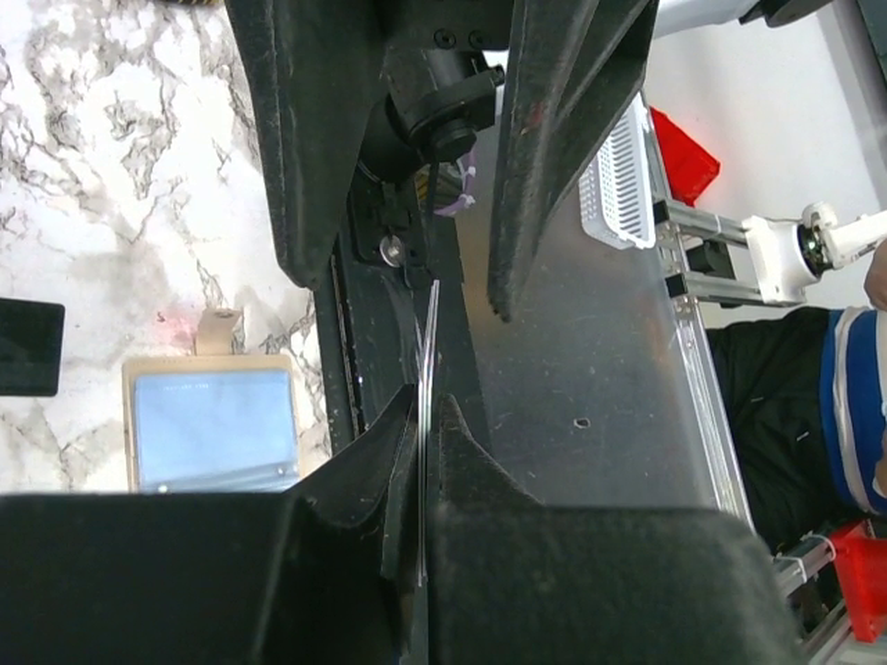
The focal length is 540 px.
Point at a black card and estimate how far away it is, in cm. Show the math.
Pixel: (32, 326)
Opposite edges: (32, 302), (32, 395)
Span in pixels = 395 − 302 = 93 px
True span ≈ 5.2 cm
Depth = focal length × true span / span in pixels = 540 × 5.2 / 93 = 30.2 cm
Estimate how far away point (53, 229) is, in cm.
31.4
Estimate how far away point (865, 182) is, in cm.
186.9
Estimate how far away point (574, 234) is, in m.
0.648
